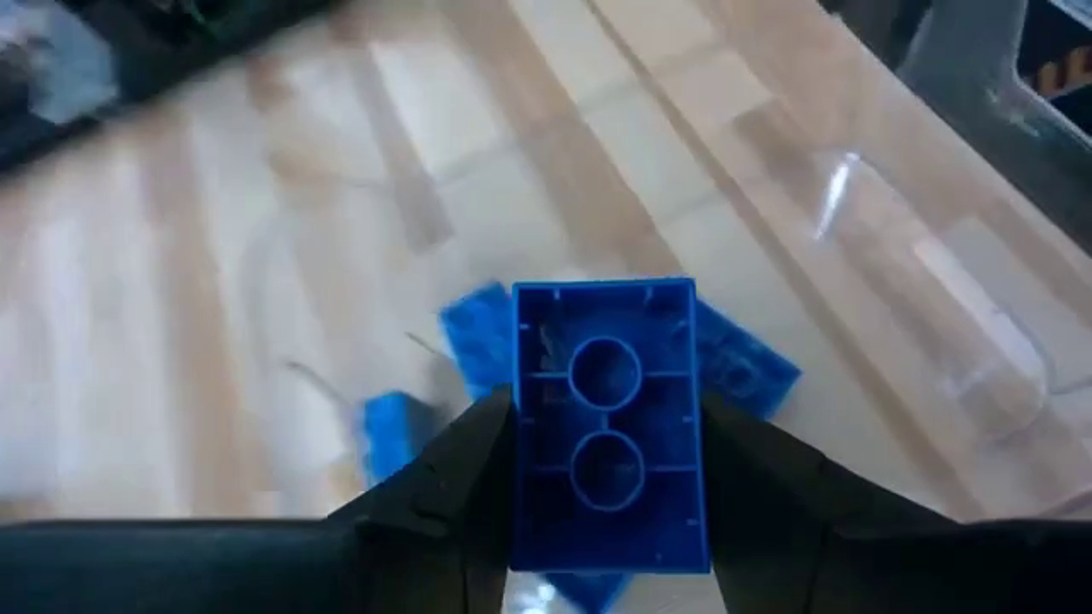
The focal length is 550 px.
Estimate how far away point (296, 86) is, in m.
0.365
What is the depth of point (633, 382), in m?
0.096
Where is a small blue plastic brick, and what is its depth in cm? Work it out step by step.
Pixel: (608, 418)
Edge pixels: (611, 282), (611, 572)
Size in the image = 572 - 282 = 290 px
Real size: about 4.8 cm
Distance from the camera = focal length * real size / size in the image = 550 * 4.8 / 290 = 9.1 cm
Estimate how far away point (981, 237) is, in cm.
23.8
